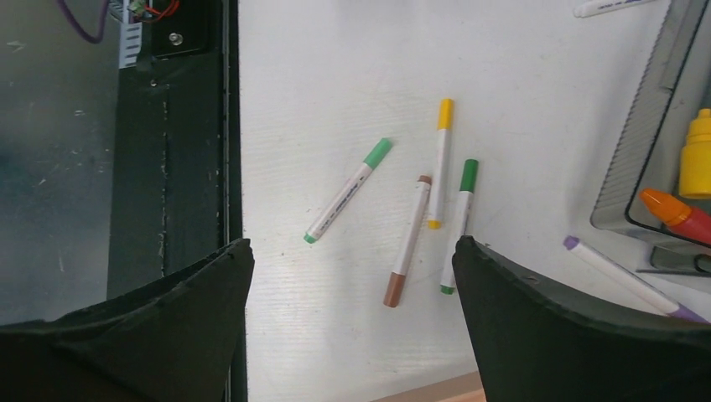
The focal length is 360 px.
Between the purple-capped marker near (586, 253) and the green marker near (465, 197), the end effector is closest to the green marker.
The straight-line distance between the gripper tips and the yellow marker near (435, 209) is 192 mm.
